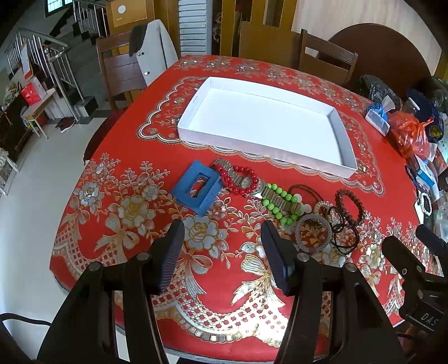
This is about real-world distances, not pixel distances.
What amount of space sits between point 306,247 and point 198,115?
12.23 inches

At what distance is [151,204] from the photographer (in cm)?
23.5

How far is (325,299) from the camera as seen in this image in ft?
0.564

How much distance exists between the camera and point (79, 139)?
4.425ft

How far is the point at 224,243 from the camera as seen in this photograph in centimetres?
21.3

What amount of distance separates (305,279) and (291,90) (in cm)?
51.9

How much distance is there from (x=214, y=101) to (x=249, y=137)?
135mm

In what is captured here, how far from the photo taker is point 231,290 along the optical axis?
0.597 ft

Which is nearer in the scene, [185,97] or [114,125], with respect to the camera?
[114,125]

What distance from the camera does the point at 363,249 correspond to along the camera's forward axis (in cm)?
20.4

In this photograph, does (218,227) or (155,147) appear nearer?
(218,227)

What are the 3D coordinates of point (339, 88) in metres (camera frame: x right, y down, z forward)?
(0.488, -0.391, 0.511)

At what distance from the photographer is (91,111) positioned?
1524 millimetres

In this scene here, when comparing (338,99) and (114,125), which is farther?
(338,99)

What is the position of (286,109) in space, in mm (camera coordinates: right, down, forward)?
(154, -177, 366)

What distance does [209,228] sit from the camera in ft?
0.732
